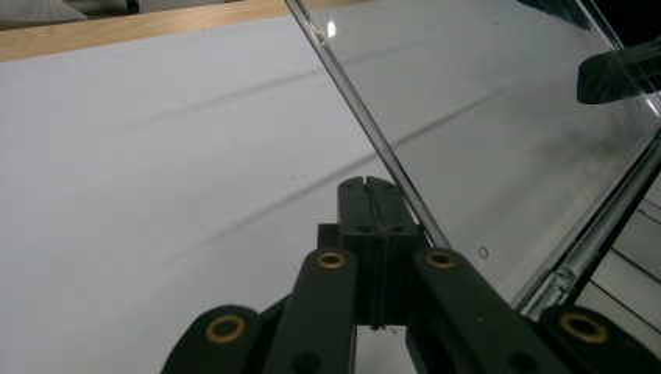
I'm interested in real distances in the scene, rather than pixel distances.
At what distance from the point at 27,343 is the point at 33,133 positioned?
4.43 inches

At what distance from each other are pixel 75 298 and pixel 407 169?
0.506 feet

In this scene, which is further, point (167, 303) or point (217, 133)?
point (217, 133)

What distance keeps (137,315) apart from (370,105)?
170 mm

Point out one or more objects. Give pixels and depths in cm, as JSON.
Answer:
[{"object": "lid", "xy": [499, 133], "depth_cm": 21.5}]

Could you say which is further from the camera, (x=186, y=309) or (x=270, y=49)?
(x=270, y=49)

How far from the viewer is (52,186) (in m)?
0.150

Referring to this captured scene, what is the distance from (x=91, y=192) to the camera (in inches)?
5.92

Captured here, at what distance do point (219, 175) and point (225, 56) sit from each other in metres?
0.121

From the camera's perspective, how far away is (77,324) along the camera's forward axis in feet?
0.372

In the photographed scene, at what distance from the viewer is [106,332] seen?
0.113 m

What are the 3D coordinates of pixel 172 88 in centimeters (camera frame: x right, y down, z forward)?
(-10.0, -6.2, 21.2)

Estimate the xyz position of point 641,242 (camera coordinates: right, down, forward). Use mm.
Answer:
(160, 28, 173)

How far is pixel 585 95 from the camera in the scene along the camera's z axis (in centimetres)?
19.6

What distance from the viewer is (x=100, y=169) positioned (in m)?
0.160

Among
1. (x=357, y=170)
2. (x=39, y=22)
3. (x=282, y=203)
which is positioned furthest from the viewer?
(x=39, y=22)

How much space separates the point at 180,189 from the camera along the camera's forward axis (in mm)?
158

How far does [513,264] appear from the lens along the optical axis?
144 millimetres
